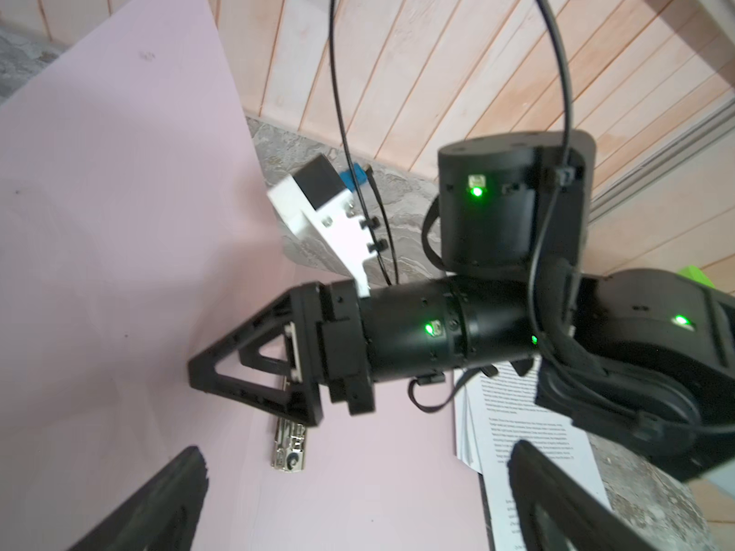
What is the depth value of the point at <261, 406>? 161 millimetres
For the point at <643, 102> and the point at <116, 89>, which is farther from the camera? the point at <643, 102>
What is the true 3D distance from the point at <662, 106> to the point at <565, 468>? 622 millimetres
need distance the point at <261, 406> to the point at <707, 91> 863 millimetres
